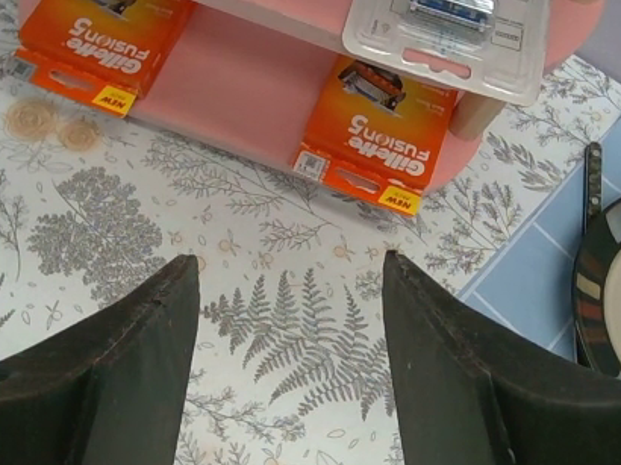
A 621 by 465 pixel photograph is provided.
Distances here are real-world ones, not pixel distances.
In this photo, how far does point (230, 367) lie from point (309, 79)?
0.231m

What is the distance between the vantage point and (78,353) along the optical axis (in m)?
0.085

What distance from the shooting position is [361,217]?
478 millimetres

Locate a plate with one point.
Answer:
(599, 261)

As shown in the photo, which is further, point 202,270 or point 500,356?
point 202,270

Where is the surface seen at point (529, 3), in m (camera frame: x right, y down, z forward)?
(0.118, -0.123, 0.315)

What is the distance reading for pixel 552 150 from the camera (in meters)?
0.524

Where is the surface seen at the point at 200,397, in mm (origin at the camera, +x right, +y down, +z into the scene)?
(-76, 114, 418)

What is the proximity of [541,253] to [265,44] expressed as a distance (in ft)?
0.928

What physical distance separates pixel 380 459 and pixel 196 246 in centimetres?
20.1

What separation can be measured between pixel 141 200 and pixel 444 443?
1.306ft

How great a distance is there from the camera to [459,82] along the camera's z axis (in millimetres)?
296

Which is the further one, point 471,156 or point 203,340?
point 471,156

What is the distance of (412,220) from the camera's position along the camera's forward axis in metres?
0.484

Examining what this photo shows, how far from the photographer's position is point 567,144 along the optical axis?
0.528m

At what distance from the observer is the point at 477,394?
7.2 cm

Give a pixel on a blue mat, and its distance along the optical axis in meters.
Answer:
(538, 261), 0.488 meters

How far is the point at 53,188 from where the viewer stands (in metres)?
0.447
